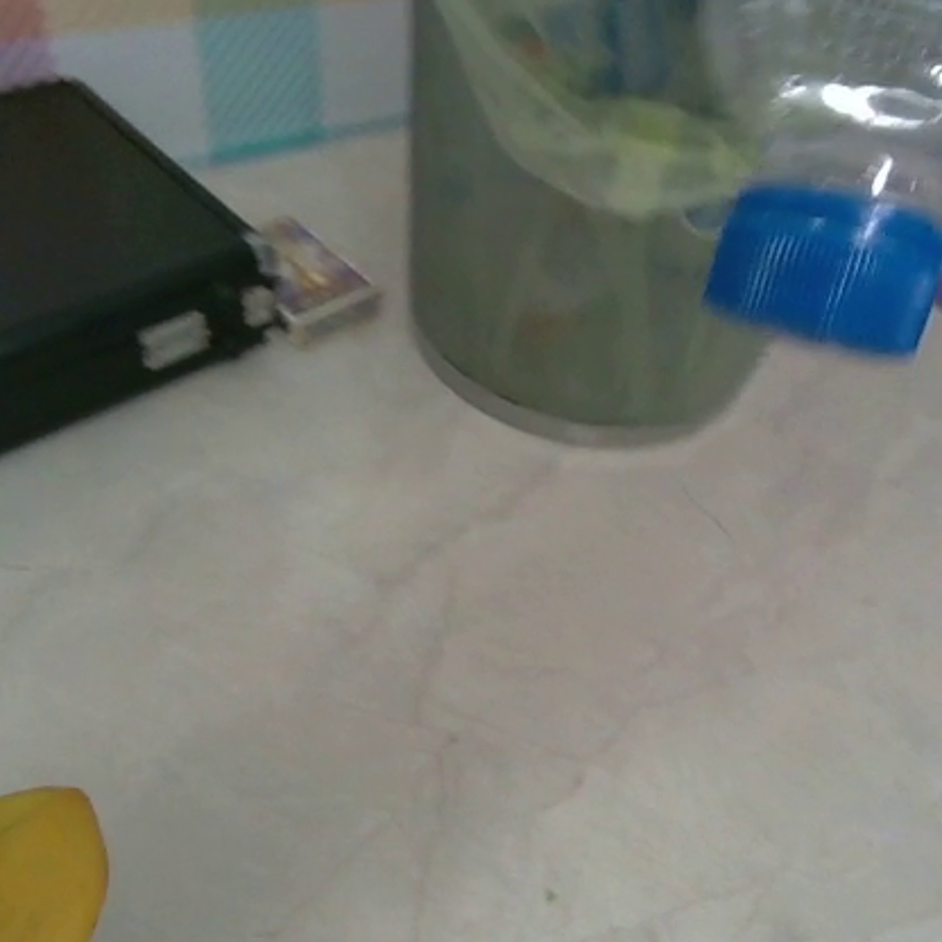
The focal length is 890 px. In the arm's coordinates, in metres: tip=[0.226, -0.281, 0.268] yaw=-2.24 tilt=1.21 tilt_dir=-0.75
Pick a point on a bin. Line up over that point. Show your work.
Bin: pixel (531, 295)
Going straight down, the gripper lands: below the picture
Offset right in the picture ≈ 0.024 m
Offset up in the picture ≈ 0.313 m
Picture right, in the arm's axes = (cos(yaw), sin(yaw)) = (cos(-2.24), sin(-2.24)) = (-0.620, -0.784)
Picture up, in the arm's axes = (-sin(yaw), cos(yaw)) = (0.784, -0.620)
Move = offset right * picture right + offset up * picture up = 0.024 * (-0.620, -0.784) + 0.313 * (0.784, -0.620) = (0.231, -0.213) m
Target = tip + move = (0.226, -0.281) + (0.231, -0.213) = (0.457, -0.494) m
Distance to move = sqrt(0.231^2 + (-0.213)^2) = 0.314 m
Lined up already (within 0.02 m)? 0.314 >= 0.02, so no
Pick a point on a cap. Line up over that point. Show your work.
Cap: pixel (827, 268)
Going straight down, the gripper lands: below the picture
Offset right in the picture ≈ 0.034 m
Offset up in the picture ≈ 0.069 m
Picture right, in the arm's axes = (cos(yaw), sin(yaw)) = (cos(-2.24), sin(-2.24)) = (-0.620, -0.784)
Picture up, in the arm's axes = (-sin(yaw), cos(yaw)) = (0.784, -0.620)
Move = offset right * picture right + offset up * picture up = 0.034 * (-0.620, -0.784) + 0.069 * (0.784, -0.620) = (0.033, -0.069) m
Target = tip + move = (0.226, -0.281) + (0.033, -0.069) = (0.259, -0.350) m
Distance to move = sqrt(0.033^2 + (-0.069)^2) = 0.076 m
Lined up already (within 0.02 m)? 0.076 >= 0.02, so no
